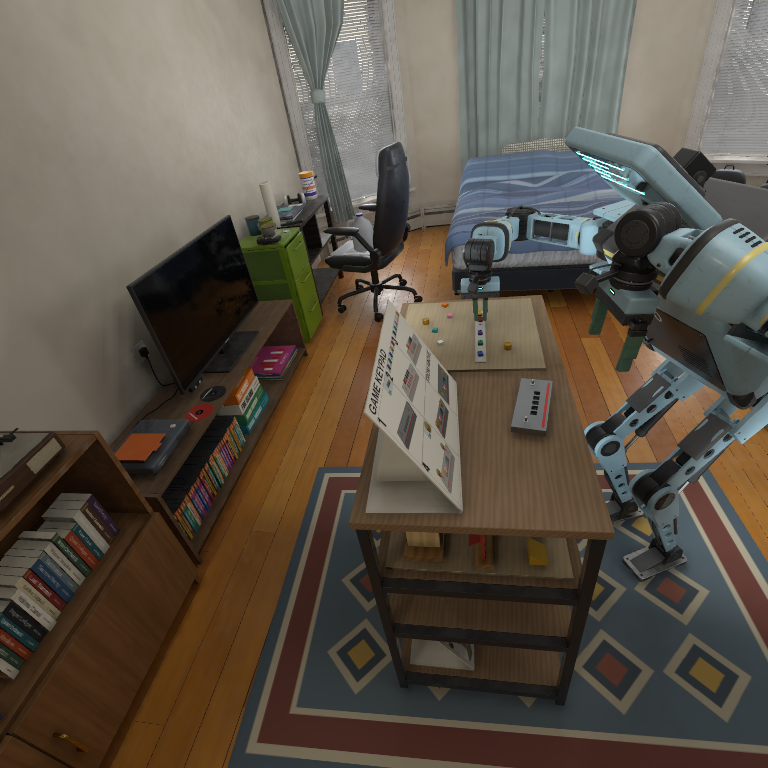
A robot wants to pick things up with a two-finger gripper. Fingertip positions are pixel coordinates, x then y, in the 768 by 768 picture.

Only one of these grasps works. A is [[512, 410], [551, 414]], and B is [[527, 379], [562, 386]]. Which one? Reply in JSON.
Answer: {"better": "A", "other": "misses"}

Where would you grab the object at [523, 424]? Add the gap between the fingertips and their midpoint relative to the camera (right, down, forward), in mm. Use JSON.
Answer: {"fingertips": [[513, 405], [552, 410]], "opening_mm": 90, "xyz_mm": [358, 58, 1076]}

